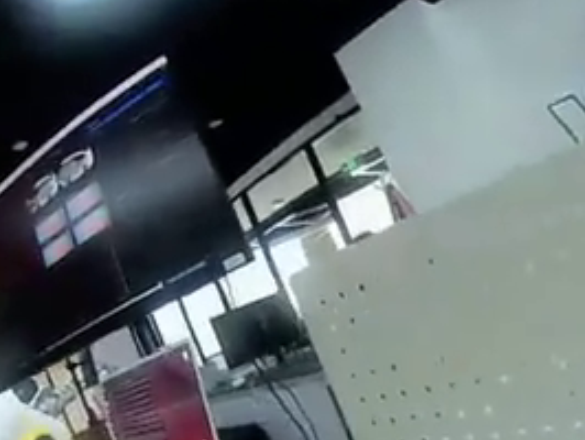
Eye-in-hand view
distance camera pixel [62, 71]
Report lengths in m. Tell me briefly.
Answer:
Around 2.34 m.
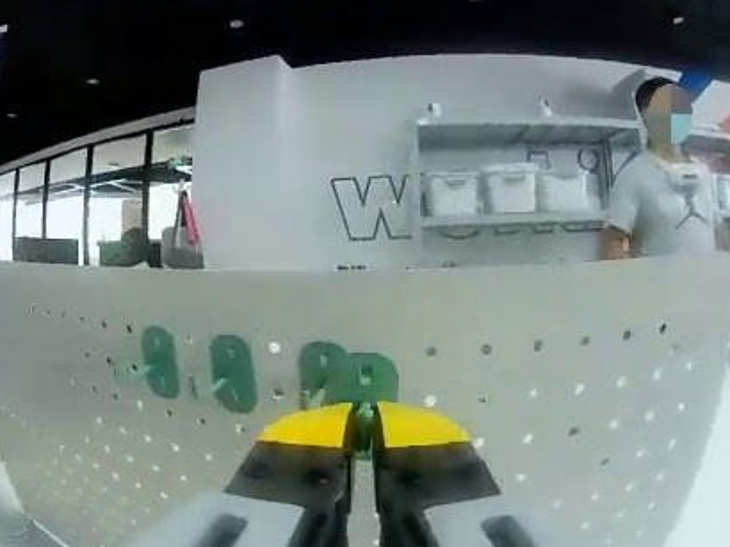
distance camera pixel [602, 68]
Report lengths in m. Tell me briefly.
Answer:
Around 2.29 m.
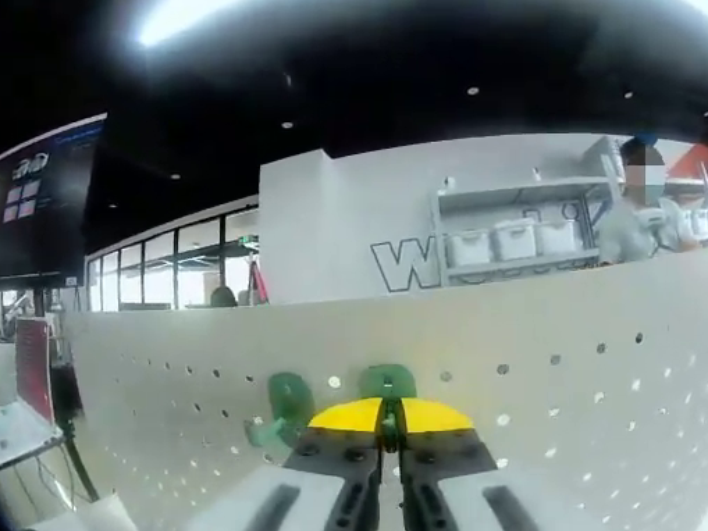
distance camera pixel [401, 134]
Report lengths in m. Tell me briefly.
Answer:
Around 2.65 m.
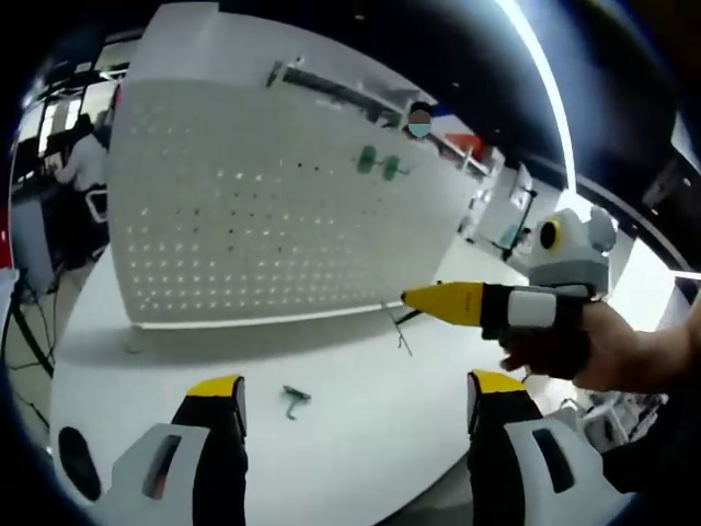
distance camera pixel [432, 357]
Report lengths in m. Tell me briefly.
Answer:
Around 0.46 m.
